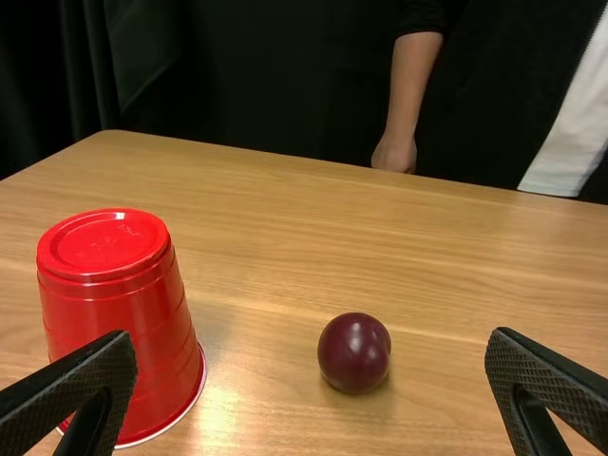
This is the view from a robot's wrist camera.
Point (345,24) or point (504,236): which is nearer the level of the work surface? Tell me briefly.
The one that's lower is point (504,236).
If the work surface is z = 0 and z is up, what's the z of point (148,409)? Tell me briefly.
Relative to the work surface, the height of point (148,409) is 2.0 centimeters.
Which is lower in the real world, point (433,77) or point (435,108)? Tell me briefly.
The one that's lower is point (435,108).
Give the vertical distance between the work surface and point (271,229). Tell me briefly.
Relative to the work surface, the height of point (271,229) is 0.0 centimeters.
